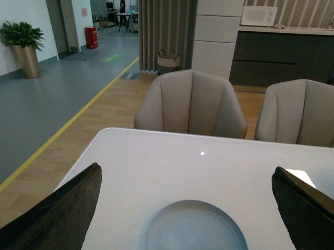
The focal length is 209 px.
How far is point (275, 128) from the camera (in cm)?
87.1
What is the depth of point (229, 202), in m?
0.528
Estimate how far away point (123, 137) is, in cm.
79.8
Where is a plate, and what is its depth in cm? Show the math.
Location: (193, 229)
Edge pixels: (148, 225), (237, 225)
Span in the image = 237 - 148 = 89 px
Physical span: about 19.0 cm
Depth = focal length * physical span / span in the image = 209 * 19.0 / 89 = 44.6 cm
